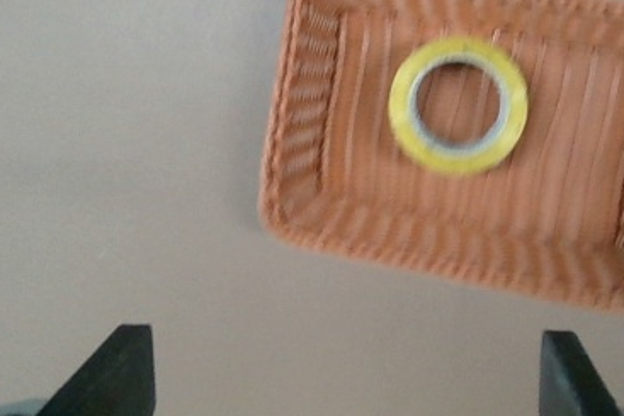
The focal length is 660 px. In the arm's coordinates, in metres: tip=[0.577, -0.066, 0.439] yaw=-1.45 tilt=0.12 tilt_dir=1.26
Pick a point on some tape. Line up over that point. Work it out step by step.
Tape: at (442, 157)
Spot straight below the gripper: (430, 165)
Error right in the picture ≈ 0.013 m
Error up in the picture ≈ 0.014 m
Picture right, in the arm's axes = (cos(yaw), sin(yaw)) = (cos(-1.45), sin(-1.45)) = (0.121, -0.993)
Picture up, in the arm's axes = (-sin(yaw), cos(yaw)) = (0.993, 0.121)
Move = error right · picture right + error up · picture up = 0.013 · (0.121, -0.993) + 0.014 · (0.993, 0.121) = (0.015, -0.011) m
New position = tip + move = (0.577, -0.066) + (0.015, -0.011) = (0.592, -0.077) m
Length of the move = √(0.015² + (-0.011)²) = 0.019 m
Lined up before the move (within 0.02 m)? 0.019 < 0.02, so yes
